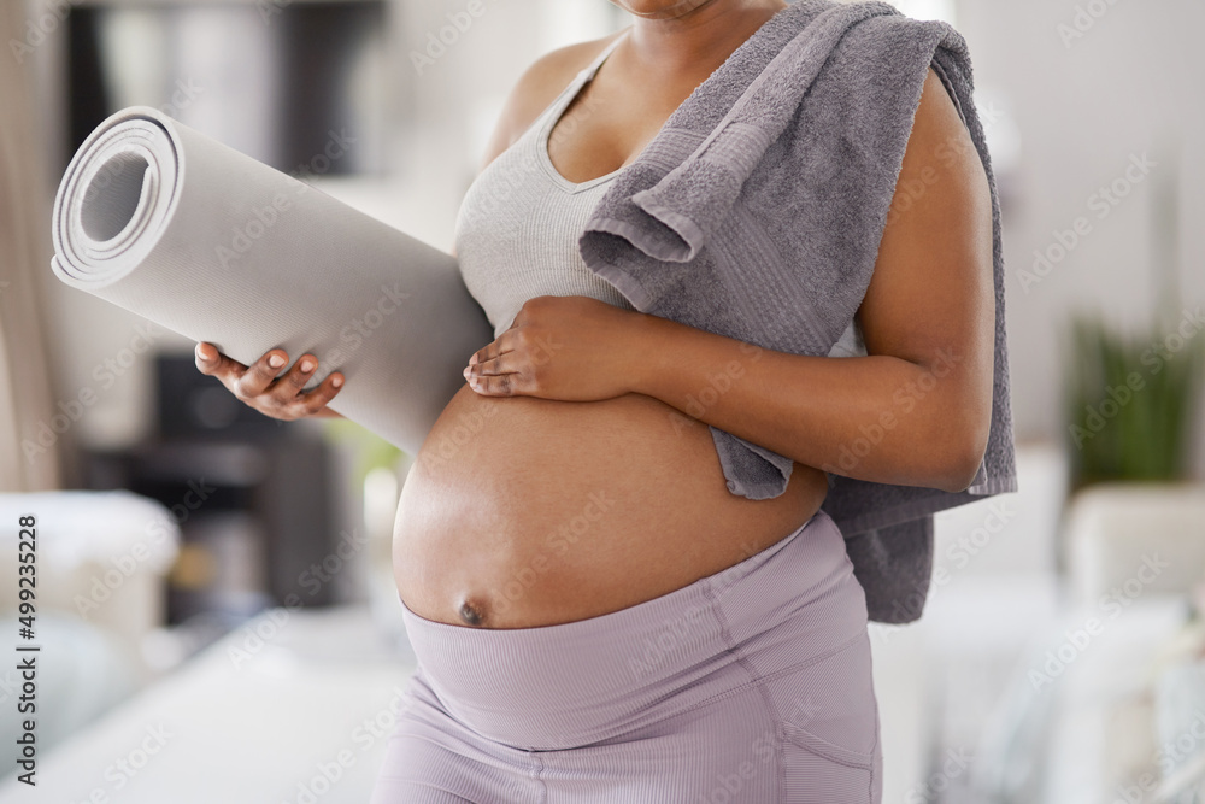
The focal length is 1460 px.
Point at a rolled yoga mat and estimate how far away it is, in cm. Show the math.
Position in the image: (265, 269)
Opposite edges: (66, 171), (460, 367)
Apparent size = √((460 − 66)² + (367 − 171)²) = 440 px
Real size ≈ 38.0 cm
Depth = focal length × real size / apparent size = 1460 × 38.0 / 440 = 126.1 cm
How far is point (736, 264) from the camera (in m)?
1.195
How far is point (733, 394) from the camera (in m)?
1.182
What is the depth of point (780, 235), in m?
1.192
